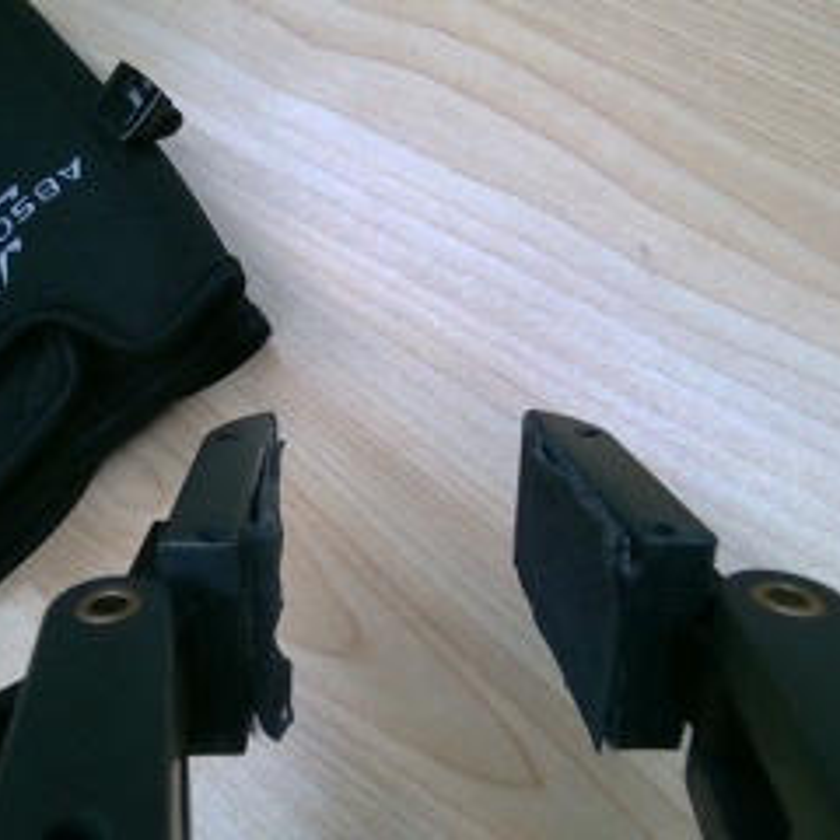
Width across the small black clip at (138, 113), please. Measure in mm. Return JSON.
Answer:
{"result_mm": 16}
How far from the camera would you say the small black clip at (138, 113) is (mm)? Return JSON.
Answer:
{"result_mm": 147}
